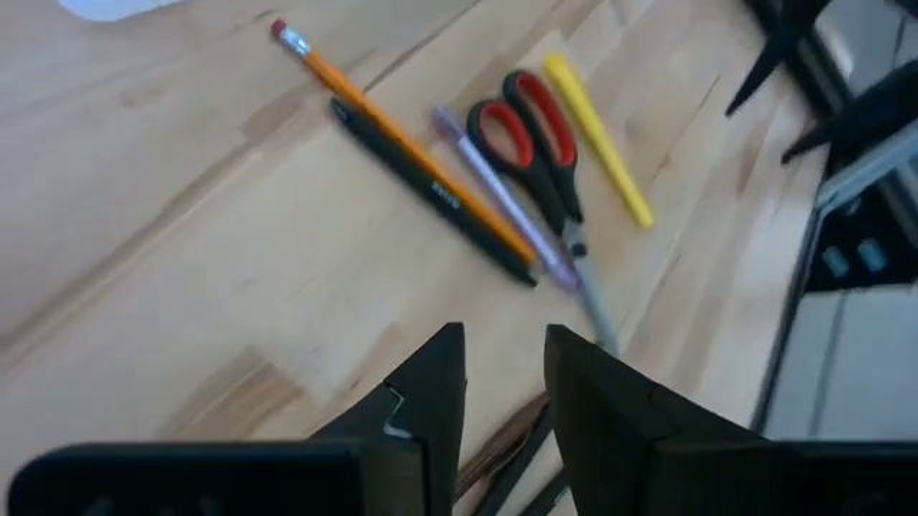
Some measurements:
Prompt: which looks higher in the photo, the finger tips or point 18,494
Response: the finger tips

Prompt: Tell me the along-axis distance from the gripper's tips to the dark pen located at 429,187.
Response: 152 mm

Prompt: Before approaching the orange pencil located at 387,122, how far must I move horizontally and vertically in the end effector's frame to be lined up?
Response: left: 50 mm / up: 41 mm

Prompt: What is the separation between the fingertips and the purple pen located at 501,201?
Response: 176 mm

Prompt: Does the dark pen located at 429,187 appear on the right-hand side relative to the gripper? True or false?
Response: false

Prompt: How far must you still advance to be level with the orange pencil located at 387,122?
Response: 157 mm

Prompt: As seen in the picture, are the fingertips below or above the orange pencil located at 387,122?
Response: below

